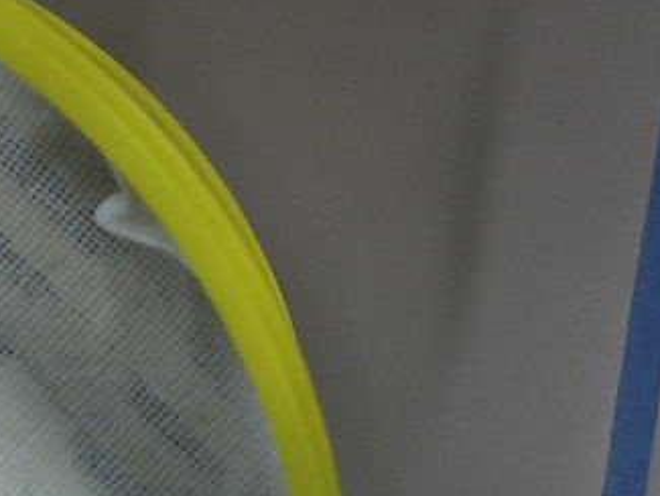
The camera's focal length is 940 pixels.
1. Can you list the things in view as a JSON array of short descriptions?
["curved yellow rim", "whitish mesh inside the rim", "small white tab at the rim", "plain grey surface", "blue strip"]
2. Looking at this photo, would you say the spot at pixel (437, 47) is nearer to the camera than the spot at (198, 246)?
No.
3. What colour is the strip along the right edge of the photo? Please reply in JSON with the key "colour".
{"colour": "blue"}
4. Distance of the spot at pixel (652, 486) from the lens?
0.227 m.
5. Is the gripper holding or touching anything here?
No gripper contact is visible
